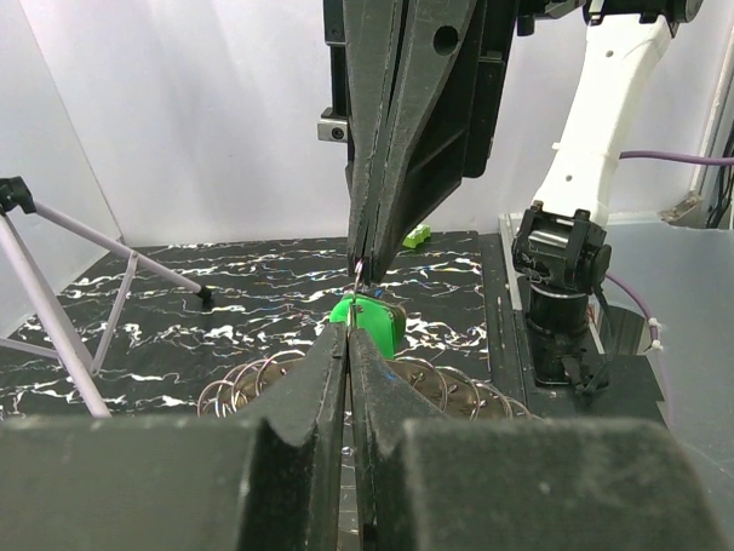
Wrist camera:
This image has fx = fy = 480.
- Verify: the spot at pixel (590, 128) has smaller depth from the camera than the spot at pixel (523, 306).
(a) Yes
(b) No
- a
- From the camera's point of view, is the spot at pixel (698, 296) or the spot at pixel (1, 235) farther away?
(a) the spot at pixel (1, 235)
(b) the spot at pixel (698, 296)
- b
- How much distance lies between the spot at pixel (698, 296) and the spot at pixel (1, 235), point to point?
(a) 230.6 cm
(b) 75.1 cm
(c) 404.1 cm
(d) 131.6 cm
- b
